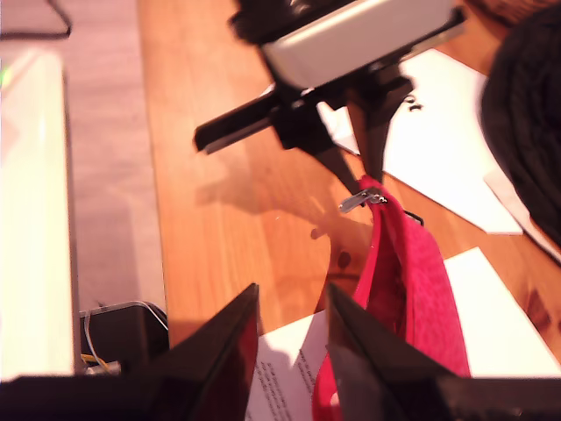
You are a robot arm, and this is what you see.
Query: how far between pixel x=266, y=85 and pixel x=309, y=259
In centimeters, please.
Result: 20.5 centimeters.
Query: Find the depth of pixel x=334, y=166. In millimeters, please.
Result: 248 millimeters.
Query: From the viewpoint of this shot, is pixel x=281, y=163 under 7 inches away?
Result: Nope.
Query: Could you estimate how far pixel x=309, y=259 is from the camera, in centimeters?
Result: 34.3 centimeters.
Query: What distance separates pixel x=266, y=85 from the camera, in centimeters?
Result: 43.3 centimeters.
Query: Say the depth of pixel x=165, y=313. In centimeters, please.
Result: 30.9 centimeters.
